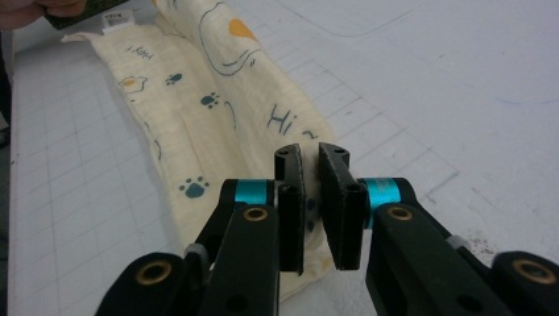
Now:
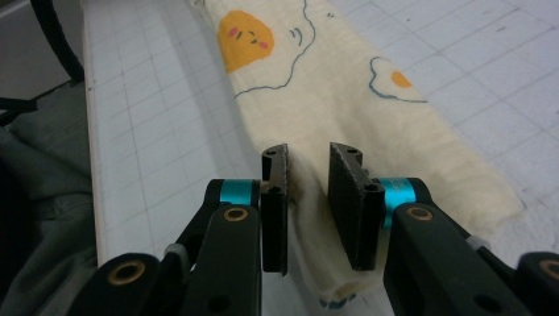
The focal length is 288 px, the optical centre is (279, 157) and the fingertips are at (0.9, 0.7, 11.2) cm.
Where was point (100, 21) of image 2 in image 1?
[29, 94]
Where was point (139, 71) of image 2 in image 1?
[62, 145]
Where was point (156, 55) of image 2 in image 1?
[80, 130]
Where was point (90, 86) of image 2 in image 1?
[13, 159]
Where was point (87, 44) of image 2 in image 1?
[15, 117]
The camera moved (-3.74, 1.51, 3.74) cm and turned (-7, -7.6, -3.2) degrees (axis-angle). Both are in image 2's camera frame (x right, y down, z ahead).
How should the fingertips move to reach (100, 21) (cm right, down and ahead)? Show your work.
In image 1: (29, 94)
Lens distortion: small
Without the rotation = (29, 94) rotated by (7, 7.6, 3.2) degrees = (87, 52)
Disparity in y = 52 - 21 = 31 px
Pixels from centre = 52 - 157 = -105 px
Depth = (focal length * move down - pixels from centre * move ahead) / disparity = (288 * 1.51 - (-105) * 3.74) / 31 = (434.88 - (-392.7)) / 31 = 827.58 / 31 = 26.7 cm
Right of the camera: about -16.7 cm
Down from the camera: about -12.8 cm
Offset = (right, down, depth) - fingertips = (-16.7, -12.8, 26.7) - (0.9, 0.7, 11.2) = (-17.6, -13.5, 15.5) cm
Between the fingers? no
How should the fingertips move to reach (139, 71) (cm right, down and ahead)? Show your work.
In image 1: (62, 145)
Lens distortion: small
Without the rotation = (62, 145) rotated by (7, 7.6, 3.2) degrees = (116, 102)
Disparity in y = 102 - 71 = 31 px
Pixels from centre = 102 - 157 = -55 px
Depth = (focal length * move down - pixels from centre * move ahead) / disparity = (288 * 1.51 - (-55) * 3.74) / 31 = (434.88 - (-205.7)) / 31 = 640.58 / 31 = 20.7 cm
Right of the camera = (x - centre x) * depth / focal length = (139 - 279) * 20.7 / 288 = -10.1 cm
Down from the camera = (y - centre y) * depth / focal length = (71 - 157) * 20.7 / 288 = -6.2 cm
Offset = (right, down, depth) - fingertips = (-10.1, -6.2, 20.7) - (0.9, 0.7, 11.2) = (-11.0, -6.9, 9.5) cm
Between the fingers? no
